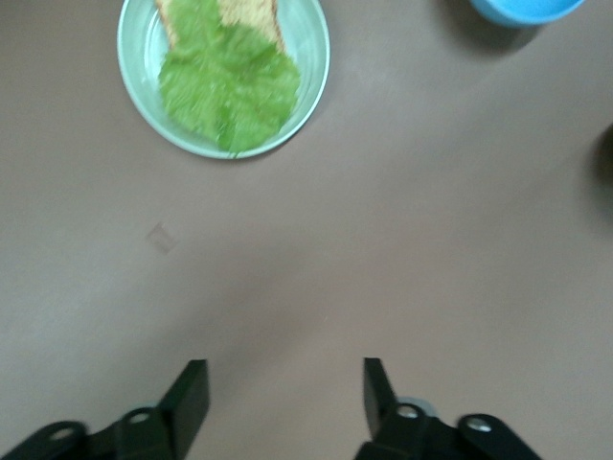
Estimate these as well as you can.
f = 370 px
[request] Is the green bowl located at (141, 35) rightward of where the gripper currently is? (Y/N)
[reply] N
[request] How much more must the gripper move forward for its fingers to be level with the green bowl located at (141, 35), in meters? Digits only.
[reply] 0.206
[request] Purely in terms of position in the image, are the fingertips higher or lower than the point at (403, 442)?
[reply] higher
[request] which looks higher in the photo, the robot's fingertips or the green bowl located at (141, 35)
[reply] the green bowl located at (141, 35)
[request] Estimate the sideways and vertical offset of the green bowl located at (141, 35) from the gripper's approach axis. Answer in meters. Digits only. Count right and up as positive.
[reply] (-0.150, 0.233)
